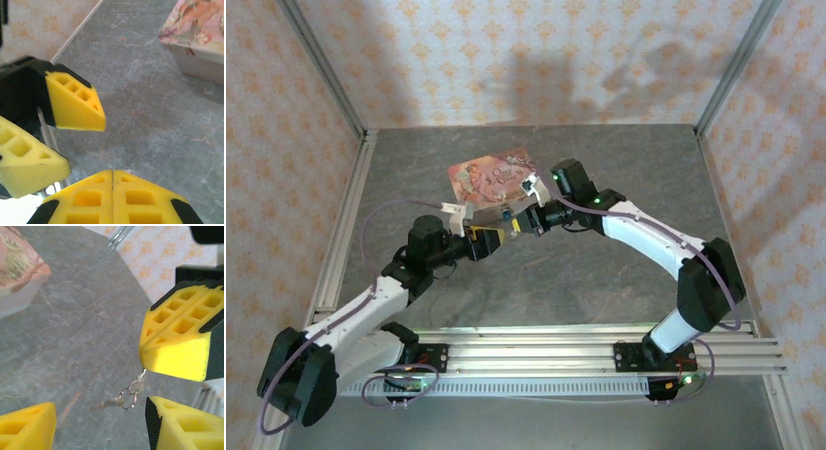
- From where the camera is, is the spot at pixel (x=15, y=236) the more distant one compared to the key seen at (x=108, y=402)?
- nope
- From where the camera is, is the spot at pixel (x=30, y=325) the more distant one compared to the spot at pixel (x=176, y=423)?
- yep
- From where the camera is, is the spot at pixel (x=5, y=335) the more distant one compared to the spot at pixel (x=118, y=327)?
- nope
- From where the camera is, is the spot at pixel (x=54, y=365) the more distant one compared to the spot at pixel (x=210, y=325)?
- yep
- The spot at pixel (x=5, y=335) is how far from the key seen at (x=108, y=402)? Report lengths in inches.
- Estimated: 8.0 inches.
